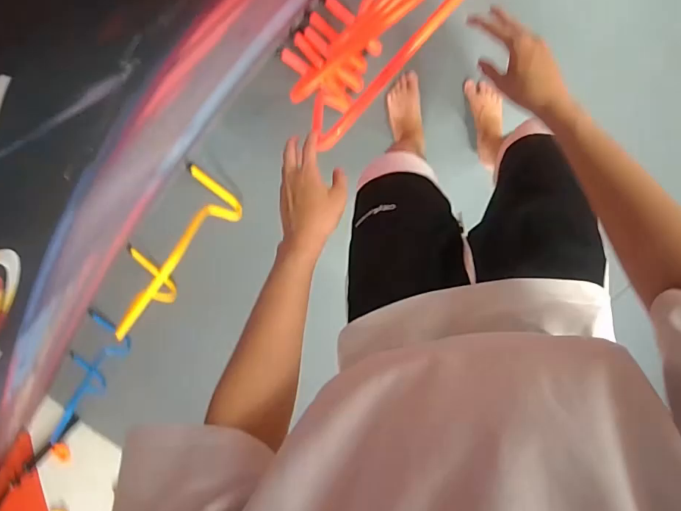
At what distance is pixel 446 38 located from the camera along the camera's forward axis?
108.1 centimetres

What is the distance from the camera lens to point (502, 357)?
33.0 centimetres

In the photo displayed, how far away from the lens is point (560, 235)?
0.525m

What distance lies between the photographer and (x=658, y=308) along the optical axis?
274mm

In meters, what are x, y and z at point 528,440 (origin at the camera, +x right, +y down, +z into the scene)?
(0.106, 0.111, 0.231)

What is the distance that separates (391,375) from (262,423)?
5.47 inches

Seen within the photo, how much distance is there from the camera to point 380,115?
1.179 m

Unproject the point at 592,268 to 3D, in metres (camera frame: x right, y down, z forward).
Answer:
(0.308, 0.022, 0.495)

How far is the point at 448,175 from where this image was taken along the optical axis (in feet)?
3.826

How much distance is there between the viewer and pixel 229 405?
39.4cm

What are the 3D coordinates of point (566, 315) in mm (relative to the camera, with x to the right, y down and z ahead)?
(244, 70, 447)

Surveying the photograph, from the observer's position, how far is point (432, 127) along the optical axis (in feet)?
3.758

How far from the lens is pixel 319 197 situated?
53.9 cm

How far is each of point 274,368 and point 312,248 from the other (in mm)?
147
